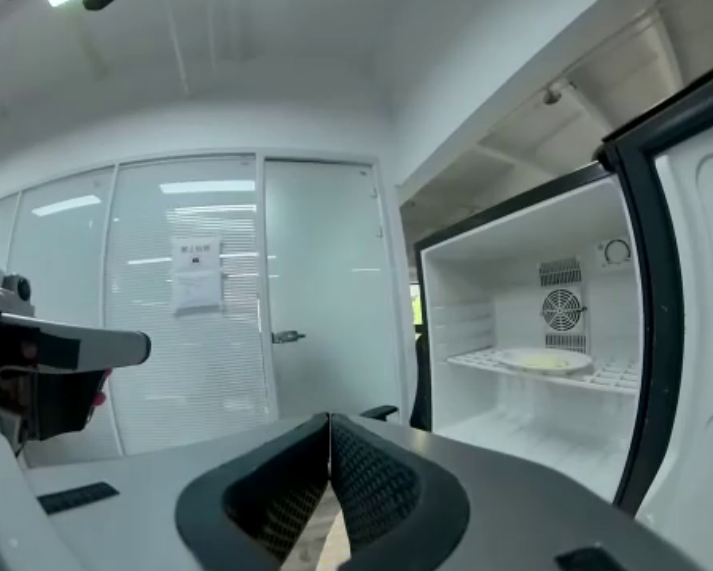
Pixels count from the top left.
viewer distance to pixel column 495, row 178 - 2.50 meters
pixel column 406, row 290 depth - 1.74 meters
depth to pixel column 255, row 420 - 1.30 meters
